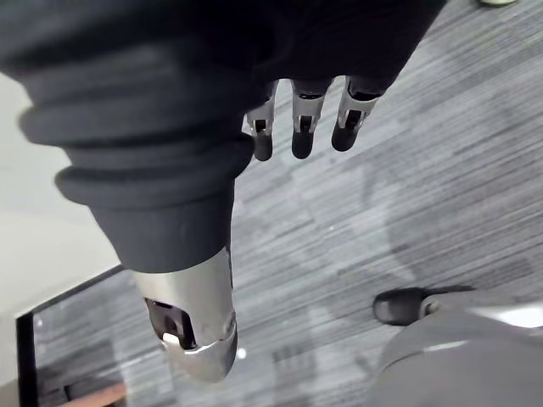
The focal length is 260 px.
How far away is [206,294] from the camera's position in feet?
0.23

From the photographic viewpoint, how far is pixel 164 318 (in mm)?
70

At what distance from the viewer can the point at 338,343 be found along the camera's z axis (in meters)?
0.57

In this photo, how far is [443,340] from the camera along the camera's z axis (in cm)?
23.1

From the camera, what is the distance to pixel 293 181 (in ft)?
2.31

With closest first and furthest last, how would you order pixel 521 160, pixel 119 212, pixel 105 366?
pixel 119 212, pixel 521 160, pixel 105 366

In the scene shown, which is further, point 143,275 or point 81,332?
point 81,332

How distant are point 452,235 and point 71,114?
0.67 m

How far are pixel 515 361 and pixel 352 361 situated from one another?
0.42 m

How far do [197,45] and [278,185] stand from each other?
68.1 cm

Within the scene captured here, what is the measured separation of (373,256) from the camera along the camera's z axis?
590 millimetres

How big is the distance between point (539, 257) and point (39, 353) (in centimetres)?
150.8

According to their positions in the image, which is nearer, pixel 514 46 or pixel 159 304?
pixel 159 304

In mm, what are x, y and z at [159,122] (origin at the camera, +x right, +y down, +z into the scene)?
(-19, -16, 46)

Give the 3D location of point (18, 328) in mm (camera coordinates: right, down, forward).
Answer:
(-869, 404, 880)

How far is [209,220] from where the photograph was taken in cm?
6.2

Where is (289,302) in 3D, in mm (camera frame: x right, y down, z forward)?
(61, 220, 633)

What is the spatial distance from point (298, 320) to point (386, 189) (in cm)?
38.1

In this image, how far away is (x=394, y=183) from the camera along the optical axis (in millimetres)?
608

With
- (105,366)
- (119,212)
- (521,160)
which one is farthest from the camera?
(105,366)

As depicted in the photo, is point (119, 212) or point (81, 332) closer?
point (119, 212)

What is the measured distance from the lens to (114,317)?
0.83 meters

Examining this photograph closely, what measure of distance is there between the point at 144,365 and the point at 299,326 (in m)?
0.49
